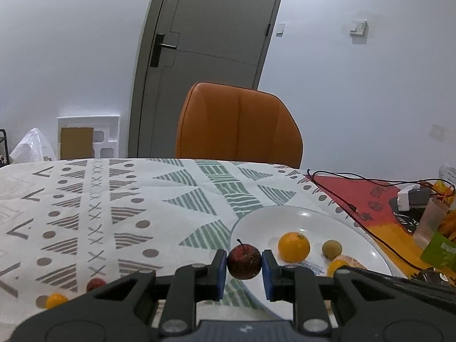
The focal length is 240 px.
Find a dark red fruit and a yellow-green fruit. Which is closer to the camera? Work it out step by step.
Dark red fruit: pixel (245, 260), depth ≈ 13.5 cm
Yellow-green fruit: pixel (331, 248), depth ≈ 29.8 cm
Compare the depths: 13.5 < 29.8
Closer: dark red fruit
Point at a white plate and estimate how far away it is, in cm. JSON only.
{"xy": [263, 227], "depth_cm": 30.0}
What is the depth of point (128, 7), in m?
1.00
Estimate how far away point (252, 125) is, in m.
0.81
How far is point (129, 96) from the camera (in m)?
1.34
